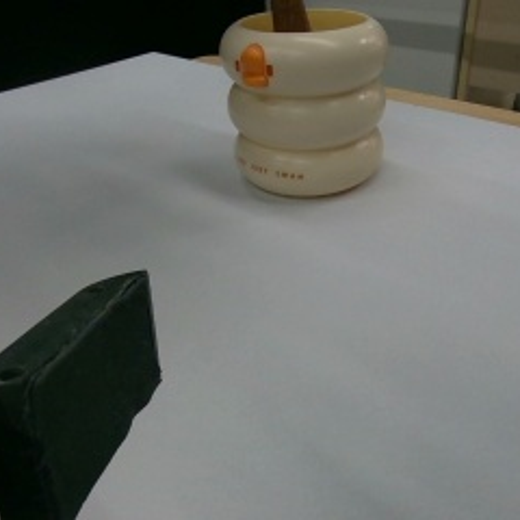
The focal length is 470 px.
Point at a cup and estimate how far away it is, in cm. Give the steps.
Pixel: (306, 92)
Edges: (303, 33), (303, 196)
Size in pixels = 196 - 33 = 163 px
Actual size ≈ 9.3 cm
Depth = focal length · actual size / size in pixels = 470 · 9.3 / 163 = 26.8 cm
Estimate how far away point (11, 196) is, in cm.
32.1
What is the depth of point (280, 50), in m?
0.251
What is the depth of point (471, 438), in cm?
16.8
